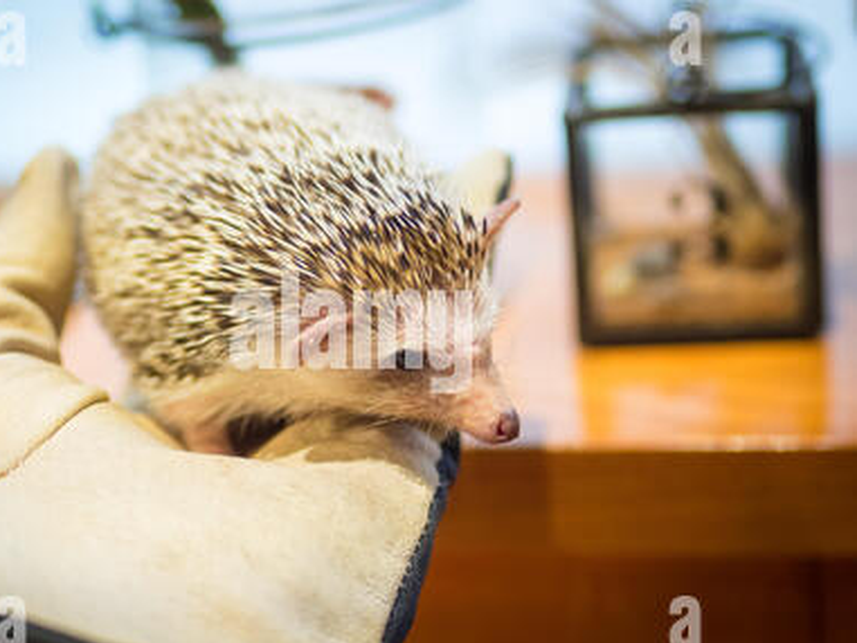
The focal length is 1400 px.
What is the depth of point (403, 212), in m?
0.440
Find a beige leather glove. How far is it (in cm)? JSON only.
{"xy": [142, 497], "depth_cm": 39.8}
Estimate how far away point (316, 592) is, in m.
0.390
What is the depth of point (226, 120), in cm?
48.7
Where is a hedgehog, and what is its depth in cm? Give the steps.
Pixel: (302, 241)
Endpoints: (95, 169), (518, 421)
Apparent size = √((518 - 95)² + (421 - 169)²) = 492 px
True size ≈ 16.0 cm
Distance from the camera = focal length × true size / apparent size = 1400 × 16.0 / 492 = 45.5 cm
